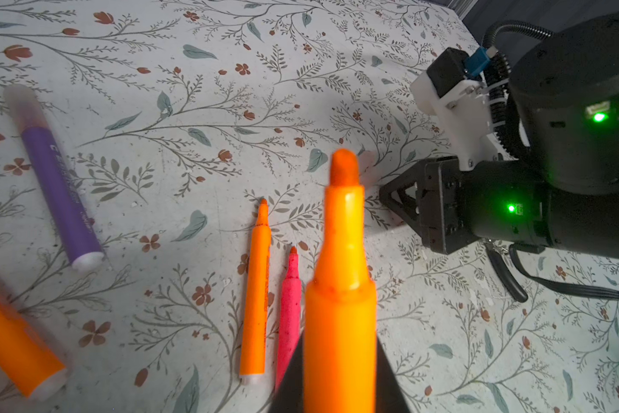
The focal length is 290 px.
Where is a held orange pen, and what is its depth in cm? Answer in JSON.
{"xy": [341, 321], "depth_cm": 5.6}
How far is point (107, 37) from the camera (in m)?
0.26
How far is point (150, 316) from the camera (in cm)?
17.8
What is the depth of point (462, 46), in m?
0.63
